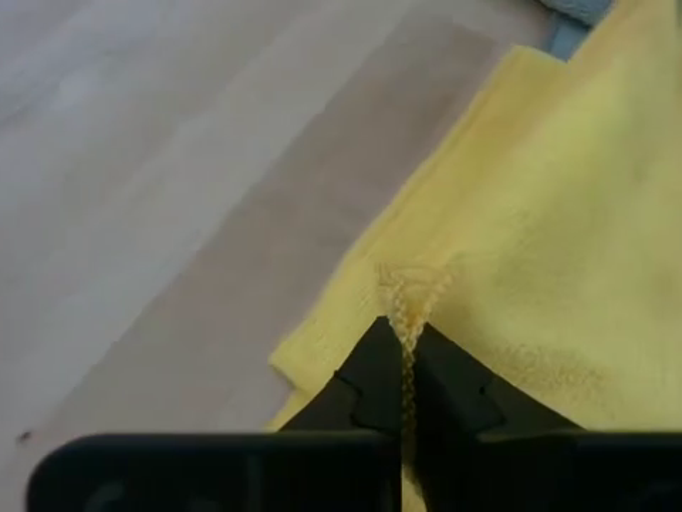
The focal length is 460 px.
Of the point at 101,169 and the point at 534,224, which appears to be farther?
the point at 101,169

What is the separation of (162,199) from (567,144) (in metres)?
0.155

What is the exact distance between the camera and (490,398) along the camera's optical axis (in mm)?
65

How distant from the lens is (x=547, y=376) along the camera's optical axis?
0.142 metres

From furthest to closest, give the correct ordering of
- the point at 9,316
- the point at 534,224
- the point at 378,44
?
1. the point at 378,44
2. the point at 9,316
3. the point at 534,224

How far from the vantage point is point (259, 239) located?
183 mm

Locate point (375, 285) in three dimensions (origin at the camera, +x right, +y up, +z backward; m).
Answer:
(0.013, -0.011, -0.167)

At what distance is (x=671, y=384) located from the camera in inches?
5.79

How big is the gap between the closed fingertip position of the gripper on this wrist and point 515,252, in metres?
0.056

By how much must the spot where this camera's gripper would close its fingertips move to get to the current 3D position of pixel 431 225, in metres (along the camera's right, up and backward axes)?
(0.020, 0.032, -0.066)

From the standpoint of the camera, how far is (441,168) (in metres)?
0.188

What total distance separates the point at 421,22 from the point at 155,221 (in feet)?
0.541

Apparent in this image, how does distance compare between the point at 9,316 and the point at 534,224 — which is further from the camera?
the point at 9,316

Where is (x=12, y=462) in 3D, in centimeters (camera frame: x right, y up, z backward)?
(-10.5, -6.6, -14.9)

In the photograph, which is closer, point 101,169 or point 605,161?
point 605,161

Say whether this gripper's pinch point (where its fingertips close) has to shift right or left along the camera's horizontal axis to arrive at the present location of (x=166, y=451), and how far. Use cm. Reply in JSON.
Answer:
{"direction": "left", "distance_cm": 2.8}

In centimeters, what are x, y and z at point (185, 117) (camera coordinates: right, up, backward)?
(-7.0, 6.2, -20.9)

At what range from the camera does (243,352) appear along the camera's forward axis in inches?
6.46

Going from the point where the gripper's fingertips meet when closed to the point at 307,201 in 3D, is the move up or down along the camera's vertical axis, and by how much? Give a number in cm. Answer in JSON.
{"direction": "up", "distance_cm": 4.2}

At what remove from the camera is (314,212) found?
0.188 meters

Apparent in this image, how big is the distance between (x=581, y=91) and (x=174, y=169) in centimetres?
16.2

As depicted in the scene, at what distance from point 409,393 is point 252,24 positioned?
0.703 ft

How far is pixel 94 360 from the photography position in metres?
0.163

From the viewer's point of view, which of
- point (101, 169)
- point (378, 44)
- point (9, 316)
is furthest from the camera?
point (378, 44)

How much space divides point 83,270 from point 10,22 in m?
0.151

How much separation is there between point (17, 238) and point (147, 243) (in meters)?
0.051

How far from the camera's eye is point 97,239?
0.183 meters
